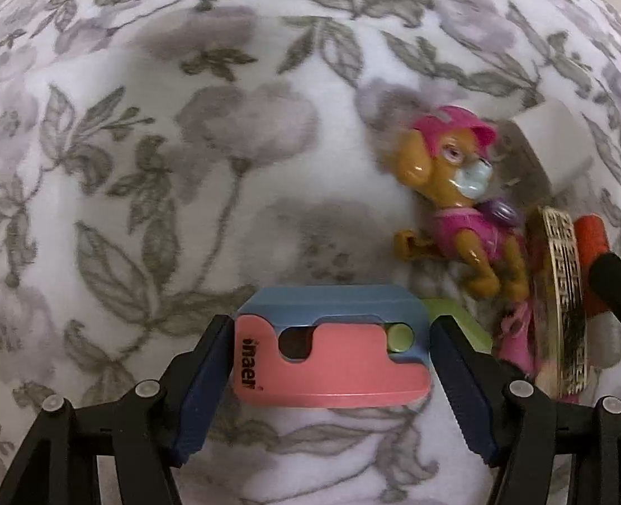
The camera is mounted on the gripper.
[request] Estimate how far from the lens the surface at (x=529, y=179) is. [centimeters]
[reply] 13.0 centimeters.
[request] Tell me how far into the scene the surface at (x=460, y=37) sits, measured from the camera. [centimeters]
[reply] 15.6 centimeters.
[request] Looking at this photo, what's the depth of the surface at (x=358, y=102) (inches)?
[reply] 5.8 inches.
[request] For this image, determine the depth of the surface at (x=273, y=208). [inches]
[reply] 5.4 inches.
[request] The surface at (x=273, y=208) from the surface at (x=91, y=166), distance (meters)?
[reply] 0.094 meters.
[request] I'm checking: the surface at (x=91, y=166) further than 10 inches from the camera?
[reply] No.
